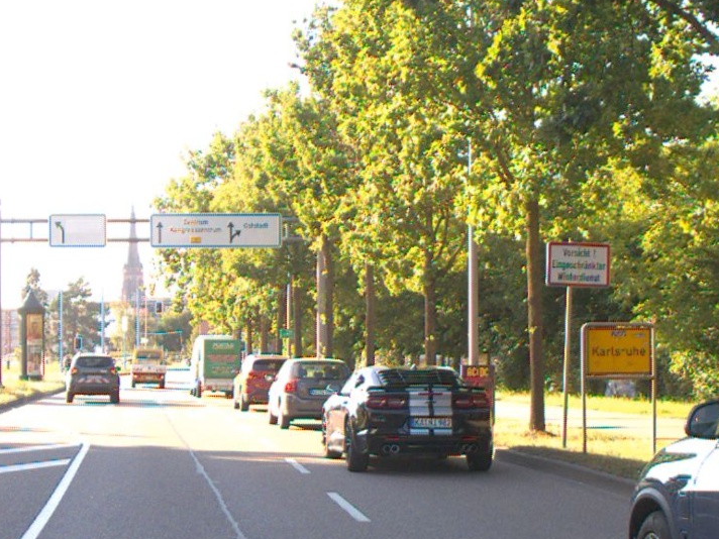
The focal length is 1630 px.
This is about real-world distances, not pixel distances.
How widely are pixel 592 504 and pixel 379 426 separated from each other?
157 inches

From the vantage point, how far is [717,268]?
156ft

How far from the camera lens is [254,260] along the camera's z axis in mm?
64880

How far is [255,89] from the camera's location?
57081mm

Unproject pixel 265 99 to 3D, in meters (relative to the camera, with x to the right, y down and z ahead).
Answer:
(-3.33, -5.68, 57.27)

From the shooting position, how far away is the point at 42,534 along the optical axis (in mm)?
13531

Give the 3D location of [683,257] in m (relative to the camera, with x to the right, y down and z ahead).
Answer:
(9.15, -0.30, 47.49)

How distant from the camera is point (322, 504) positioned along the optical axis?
54.9ft

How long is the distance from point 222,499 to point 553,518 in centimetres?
367

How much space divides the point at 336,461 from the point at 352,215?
2322 centimetres

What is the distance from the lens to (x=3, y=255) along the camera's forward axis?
61.5 meters

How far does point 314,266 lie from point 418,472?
47.0 meters

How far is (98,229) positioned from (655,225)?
21.3 metres

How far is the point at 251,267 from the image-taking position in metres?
64.9

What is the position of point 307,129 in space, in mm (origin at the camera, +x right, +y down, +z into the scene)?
(-1525, -3827, 46986)

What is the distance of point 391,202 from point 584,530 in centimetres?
2348

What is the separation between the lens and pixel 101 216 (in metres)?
61.5

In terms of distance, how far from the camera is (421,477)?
66.4ft
